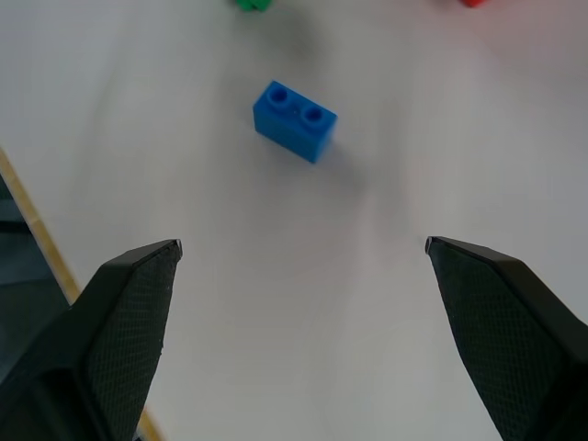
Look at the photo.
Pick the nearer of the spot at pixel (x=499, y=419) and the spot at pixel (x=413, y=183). The spot at pixel (x=499, y=419) is nearer.
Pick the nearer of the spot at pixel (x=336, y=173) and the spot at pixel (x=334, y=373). The spot at pixel (x=334, y=373) is nearer.
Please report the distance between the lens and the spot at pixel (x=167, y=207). About 6.9 inches from the camera.
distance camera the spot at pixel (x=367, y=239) I'd estimate 6.6 inches.
